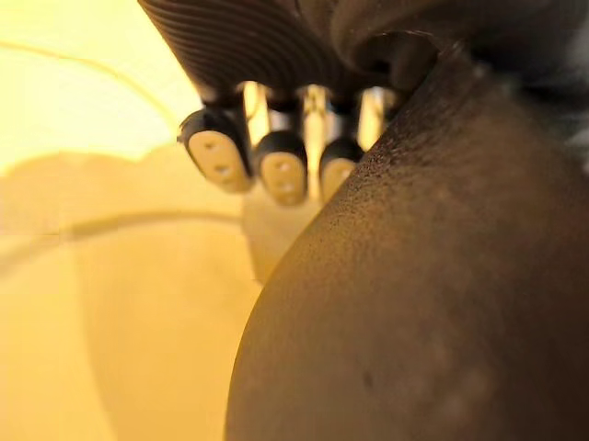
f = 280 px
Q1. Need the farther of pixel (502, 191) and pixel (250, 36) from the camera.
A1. Between pixel (502, 191) and pixel (250, 36), the one lying at greater depth is pixel (250, 36).

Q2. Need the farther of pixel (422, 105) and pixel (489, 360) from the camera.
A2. Between pixel (422, 105) and pixel (489, 360), the one lying at greater depth is pixel (422, 105).

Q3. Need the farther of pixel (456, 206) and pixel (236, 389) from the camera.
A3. Between pixel (456, 206) and pixel (236, 389), the one lying at greater depth is pixel (236, 389).

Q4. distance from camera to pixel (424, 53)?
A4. Along the camera's viewing axis, pixel (424, 53) is 71 mm out.

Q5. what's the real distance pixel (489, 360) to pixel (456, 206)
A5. Between pixel (489, 360) and pixel (456, 206), the distance is 32 mm.

